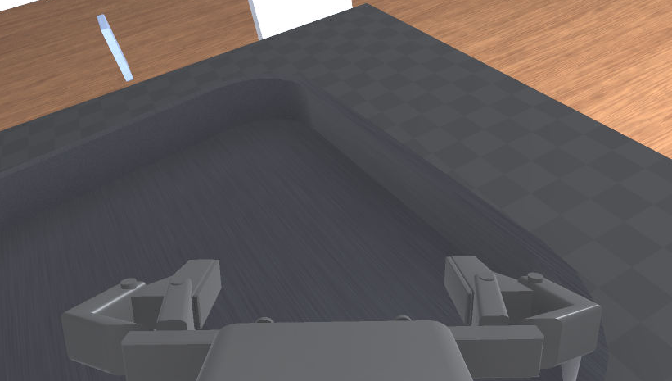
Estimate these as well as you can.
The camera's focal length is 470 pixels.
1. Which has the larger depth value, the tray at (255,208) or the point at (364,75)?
the point at (364,75)
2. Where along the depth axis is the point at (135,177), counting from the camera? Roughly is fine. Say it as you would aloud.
thirty-three centimetres
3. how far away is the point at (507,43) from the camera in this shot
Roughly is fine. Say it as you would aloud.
two hundred eight centimetres
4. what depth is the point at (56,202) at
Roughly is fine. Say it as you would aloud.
thirty-one centimetres
